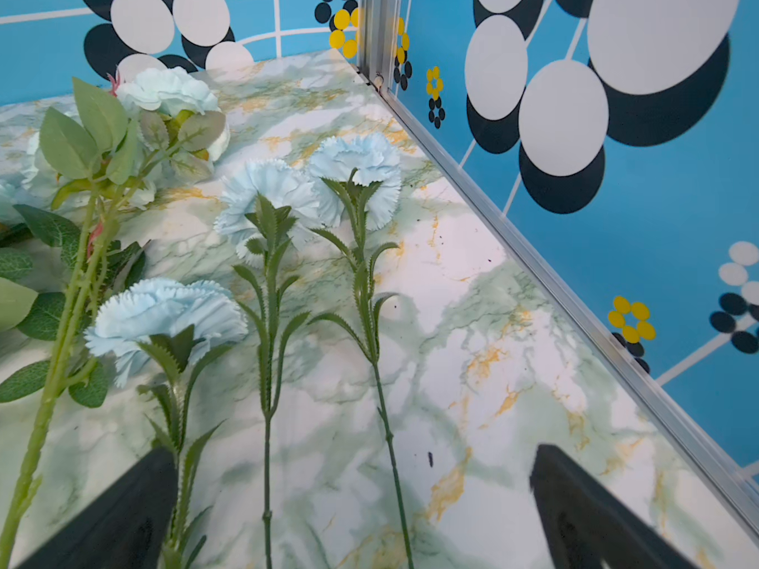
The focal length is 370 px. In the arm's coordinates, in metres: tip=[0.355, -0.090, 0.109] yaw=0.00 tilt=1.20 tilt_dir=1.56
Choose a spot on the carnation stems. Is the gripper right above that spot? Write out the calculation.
Carnation stems: pixel (268, 448)
Where the gripper would land: (338, 533)
Gap right in the picture ≈ -0.036 m
Gap up in the picture ≈ 0.033 m
Picture right, in the arm's axes = (cos(yaw), sin(yaw)) = (cos(0.00), sin(0.00)) = (1.000, 0.000)
Picture up, in the arm's axes = (-sin(yaw), cos(yaw)) = (0.000, 1.000)
Move = gap right × picture right + gap up × picture up = -0.036 × (1.000, 0.000) + 0.033 × (0.000, 1.000) = (-0.036, 0.033) m
New position = tip + move = (0.355, -0.090) + (-0.036, 0.033) = (0.319, -0.057) m
Length of the move = √((-0.036)² + 0.033²) = 0.049 m
Lined up (within 0.02 m)? 0.049 ≥ 0.02, so no
